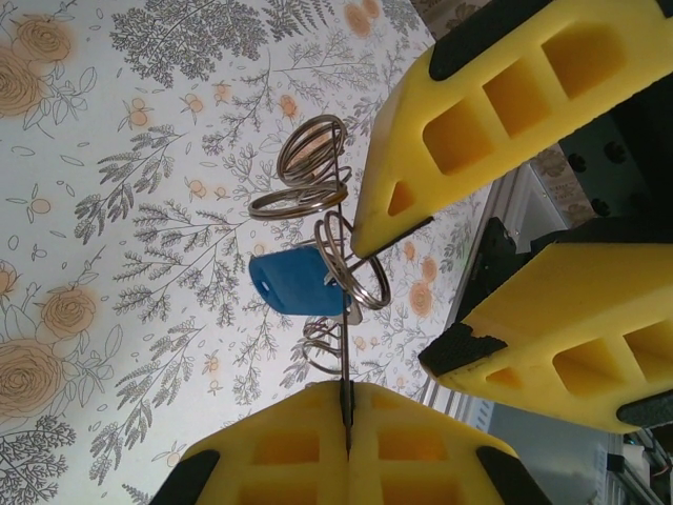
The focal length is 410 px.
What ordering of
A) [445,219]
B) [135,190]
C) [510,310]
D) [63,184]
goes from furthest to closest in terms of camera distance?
[445,219]
[135,190]
[63,184]
[510,310]

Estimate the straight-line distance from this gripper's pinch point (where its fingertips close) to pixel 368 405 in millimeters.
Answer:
17

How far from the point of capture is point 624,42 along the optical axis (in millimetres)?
64

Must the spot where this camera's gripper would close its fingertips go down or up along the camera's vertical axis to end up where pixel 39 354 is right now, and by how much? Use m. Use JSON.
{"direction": "down", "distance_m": 0.023}

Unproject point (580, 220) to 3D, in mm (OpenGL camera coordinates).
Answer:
(476, 65, -803)

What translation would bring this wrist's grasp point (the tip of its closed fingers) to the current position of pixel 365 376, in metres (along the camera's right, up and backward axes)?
(0.022, -0.083, -0.296)

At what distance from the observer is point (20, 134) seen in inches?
9.51

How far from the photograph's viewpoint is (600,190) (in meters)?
0.123

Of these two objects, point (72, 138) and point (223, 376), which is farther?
point (223, 376)

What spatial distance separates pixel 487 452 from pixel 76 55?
329 mm

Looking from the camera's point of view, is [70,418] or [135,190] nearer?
[70,418]

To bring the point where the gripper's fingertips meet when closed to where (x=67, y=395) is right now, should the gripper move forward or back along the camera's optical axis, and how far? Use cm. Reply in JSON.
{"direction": "forward", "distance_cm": 14.1}

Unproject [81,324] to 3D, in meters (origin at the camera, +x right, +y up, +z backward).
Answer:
(-0.156, -0.043, -0.245)

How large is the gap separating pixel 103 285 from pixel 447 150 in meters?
0.248

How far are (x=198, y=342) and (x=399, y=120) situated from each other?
25.8 centimetres

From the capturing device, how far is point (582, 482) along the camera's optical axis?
652mm

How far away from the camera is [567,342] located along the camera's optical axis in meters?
0.077

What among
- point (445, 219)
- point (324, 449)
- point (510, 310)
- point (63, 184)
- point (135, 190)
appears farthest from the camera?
point (445, 219)

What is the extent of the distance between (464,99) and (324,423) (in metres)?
0.062

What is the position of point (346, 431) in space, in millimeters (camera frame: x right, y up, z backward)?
(1, -30, -69)

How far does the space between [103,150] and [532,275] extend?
27.4 cm

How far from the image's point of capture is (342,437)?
0.221ft

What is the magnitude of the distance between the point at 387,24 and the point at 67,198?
0.431m

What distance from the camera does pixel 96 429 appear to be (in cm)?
24.1

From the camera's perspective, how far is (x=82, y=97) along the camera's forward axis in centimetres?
26.7

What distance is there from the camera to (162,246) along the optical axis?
28.5 centimetres
